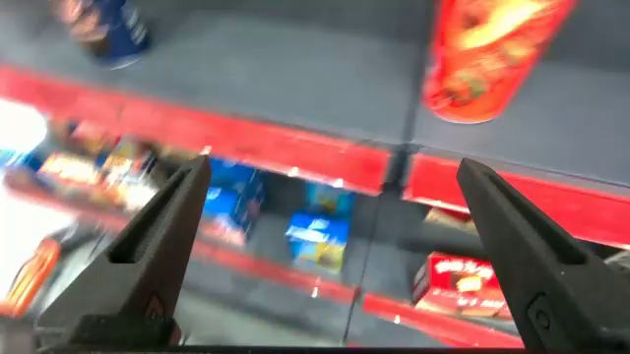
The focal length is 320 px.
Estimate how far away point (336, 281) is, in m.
0.599
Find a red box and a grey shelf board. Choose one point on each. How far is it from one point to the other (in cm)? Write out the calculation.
Red box: pixel (456, 281), depth ≈ 48.7 cm
Grey shelf board: pixel (309, 64), depth ≈ 32.9 cm
Difference across the image ≈ 35.1 cm
Depth difference = 48.7 - 32.9 = 15.8 cm
Straight-line distance = sqrt(difference across the image^2 + depth difference^2) = sqrt(35.1^2 + 15.8^2) = 38.5 cm
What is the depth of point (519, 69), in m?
0.224
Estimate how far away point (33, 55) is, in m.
0.344
